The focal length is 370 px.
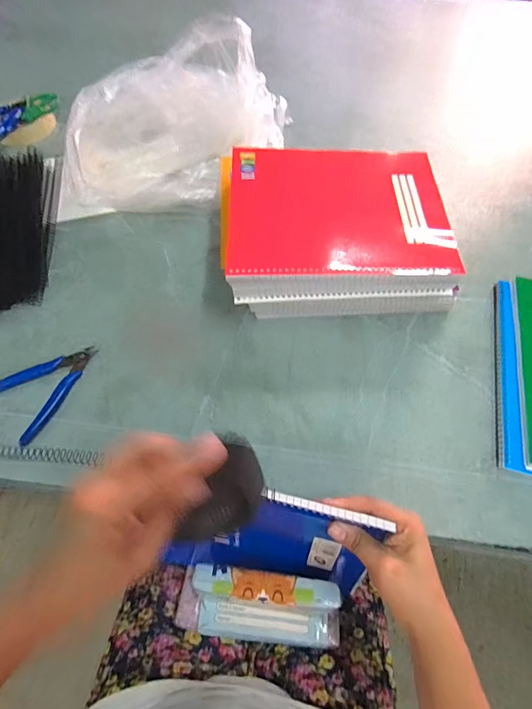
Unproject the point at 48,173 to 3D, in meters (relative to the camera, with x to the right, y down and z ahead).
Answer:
(-0.356, -0.297, 0.595)

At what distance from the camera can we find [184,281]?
0.493 meters

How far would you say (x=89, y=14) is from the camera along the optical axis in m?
1.032

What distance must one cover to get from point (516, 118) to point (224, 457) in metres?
0.861

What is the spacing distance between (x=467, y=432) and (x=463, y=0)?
1164 mm

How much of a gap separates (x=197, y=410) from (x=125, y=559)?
0.647 ft

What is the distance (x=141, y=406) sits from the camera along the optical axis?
0.412 metres

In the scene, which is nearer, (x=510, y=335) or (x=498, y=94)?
(x=510, y=335)

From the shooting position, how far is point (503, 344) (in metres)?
0.437

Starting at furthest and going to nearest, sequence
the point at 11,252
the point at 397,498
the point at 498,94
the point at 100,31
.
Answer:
the point at 100,31, the point at 498,94, the point at 11,252, the point at 397,498

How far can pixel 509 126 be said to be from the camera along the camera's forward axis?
0.667 meters

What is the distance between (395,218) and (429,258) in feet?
0.226

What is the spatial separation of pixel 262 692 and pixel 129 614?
175 millimetres

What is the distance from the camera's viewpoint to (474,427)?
398 millimetres

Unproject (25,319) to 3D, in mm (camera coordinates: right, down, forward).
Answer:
(-306, -46, 469)

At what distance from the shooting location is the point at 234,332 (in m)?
0.452

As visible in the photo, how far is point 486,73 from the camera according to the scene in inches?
30.55

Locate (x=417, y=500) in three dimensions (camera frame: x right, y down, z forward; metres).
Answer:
(0.152, 0.145, 0.368)

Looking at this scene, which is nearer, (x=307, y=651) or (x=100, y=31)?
(x=307, y=651)

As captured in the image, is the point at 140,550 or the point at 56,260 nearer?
the point at 140,550

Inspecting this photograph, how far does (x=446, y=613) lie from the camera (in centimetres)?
28.5

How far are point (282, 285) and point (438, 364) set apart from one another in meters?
0.213

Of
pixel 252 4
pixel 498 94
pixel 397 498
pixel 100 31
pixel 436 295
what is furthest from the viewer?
pixel 100 31
